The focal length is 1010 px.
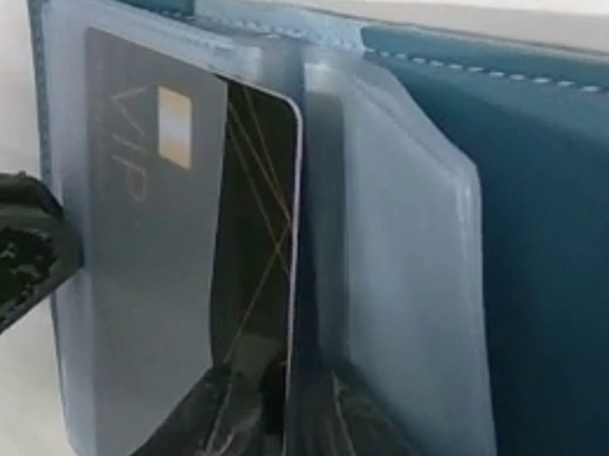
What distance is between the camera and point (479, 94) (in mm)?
120

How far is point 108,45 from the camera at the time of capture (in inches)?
6.74

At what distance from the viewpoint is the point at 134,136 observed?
168 mm

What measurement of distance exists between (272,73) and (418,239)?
0.03 meters

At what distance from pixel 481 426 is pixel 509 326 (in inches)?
0.51

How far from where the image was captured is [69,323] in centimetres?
20.7

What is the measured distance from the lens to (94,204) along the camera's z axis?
18.6cm

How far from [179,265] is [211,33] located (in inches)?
1.52

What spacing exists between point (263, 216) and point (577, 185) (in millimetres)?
47

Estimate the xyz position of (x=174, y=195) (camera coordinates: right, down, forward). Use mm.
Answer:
(-21, -5, 162)

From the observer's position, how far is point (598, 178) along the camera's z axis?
0.11 m

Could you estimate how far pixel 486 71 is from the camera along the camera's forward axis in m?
0.12

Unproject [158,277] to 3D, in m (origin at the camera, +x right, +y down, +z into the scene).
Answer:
(-0.025, 0.008, 0.171)

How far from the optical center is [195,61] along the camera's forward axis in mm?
150

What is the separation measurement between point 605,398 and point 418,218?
30mm

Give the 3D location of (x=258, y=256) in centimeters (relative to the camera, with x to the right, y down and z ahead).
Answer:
(-0.6, 0.4, 14.5)

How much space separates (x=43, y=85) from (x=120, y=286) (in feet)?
0.15

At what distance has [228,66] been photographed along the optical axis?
144mm
